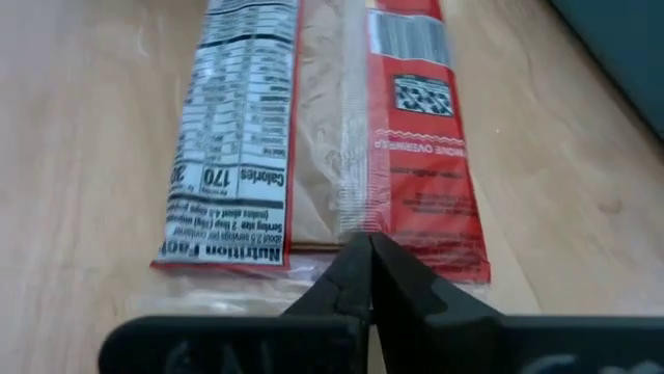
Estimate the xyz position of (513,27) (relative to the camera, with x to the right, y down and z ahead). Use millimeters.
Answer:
(93, -83, 172)

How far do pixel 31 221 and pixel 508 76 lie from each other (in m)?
0.19

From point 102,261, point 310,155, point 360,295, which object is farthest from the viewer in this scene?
point 310,155

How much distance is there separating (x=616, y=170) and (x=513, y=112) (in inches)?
1.90

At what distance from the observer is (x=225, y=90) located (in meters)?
0.12

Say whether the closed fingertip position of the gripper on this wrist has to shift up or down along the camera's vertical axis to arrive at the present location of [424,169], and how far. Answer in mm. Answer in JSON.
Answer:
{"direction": "up", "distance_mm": 25}

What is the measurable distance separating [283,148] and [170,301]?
57 mm

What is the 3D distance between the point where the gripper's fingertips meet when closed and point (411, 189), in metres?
0.03

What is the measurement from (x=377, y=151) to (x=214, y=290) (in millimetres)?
71

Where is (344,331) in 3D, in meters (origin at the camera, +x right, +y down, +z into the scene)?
(0.001, 0.015, 0.035)

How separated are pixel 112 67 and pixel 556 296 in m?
0.18

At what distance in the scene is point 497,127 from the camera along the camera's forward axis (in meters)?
0.14

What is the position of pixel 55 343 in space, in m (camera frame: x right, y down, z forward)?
(-0.070, 0.039, 0.083)

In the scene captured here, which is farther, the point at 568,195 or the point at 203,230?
the point at 568,195

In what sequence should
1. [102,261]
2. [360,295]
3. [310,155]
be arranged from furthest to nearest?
1. [310,155]
2. [102,261]
3. [360,295]

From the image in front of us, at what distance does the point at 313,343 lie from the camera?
0.115 feet

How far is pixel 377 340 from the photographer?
96 mm

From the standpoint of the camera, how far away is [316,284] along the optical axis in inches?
2.78

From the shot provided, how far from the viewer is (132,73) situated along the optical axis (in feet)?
0.41

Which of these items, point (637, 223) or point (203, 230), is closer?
point (203, 230)

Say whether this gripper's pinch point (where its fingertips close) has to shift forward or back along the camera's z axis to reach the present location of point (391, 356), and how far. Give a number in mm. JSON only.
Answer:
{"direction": "back", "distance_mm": 31}

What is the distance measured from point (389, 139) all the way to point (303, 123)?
32 millimetres

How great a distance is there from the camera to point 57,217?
0.318 ft

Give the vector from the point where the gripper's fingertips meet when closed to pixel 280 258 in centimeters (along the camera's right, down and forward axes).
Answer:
(-2.6, 0.2, -0.9)

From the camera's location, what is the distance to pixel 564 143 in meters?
0.14

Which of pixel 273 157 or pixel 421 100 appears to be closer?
pixel 273 157

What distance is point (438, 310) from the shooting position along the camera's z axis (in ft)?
0.20
